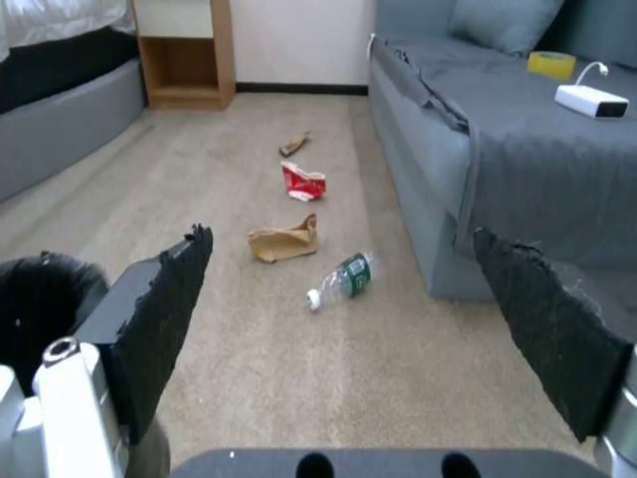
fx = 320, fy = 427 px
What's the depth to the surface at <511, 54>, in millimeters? 1162 millimeters
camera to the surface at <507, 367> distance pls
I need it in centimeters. 63.9 centimeters
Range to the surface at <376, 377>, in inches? 24.2 inches
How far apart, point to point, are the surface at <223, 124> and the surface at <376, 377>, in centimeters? 130.1 centimeters
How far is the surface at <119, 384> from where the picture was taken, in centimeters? 7.0 centimeters
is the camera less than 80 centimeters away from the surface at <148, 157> no
